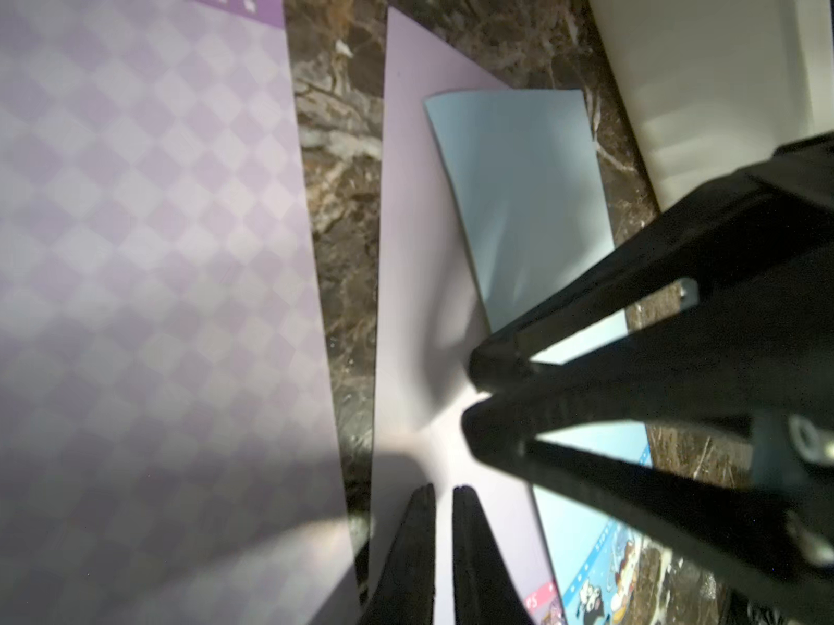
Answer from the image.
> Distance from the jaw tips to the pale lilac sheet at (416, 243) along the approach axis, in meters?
0.034 m
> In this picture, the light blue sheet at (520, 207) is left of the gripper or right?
right
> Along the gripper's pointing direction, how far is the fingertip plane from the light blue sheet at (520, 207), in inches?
2.7 in
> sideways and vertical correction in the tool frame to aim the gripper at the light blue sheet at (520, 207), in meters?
right by 0.031 m; up by 0.059 m
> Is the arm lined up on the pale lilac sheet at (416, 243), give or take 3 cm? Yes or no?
no
